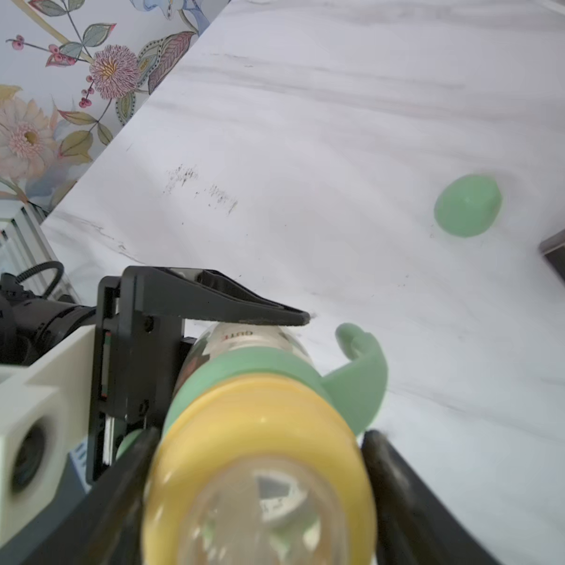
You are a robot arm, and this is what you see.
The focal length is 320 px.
### Before approaching the mint cap, how far must I move horizontally and vertically to be lined up?
Needs 0.207 metres to the right and 0.001 metres up to point at the mint cap.

### Would moving the gripper 0.2 metres in its pointing direction leave it still before the mint cap? (Y/N)
Y

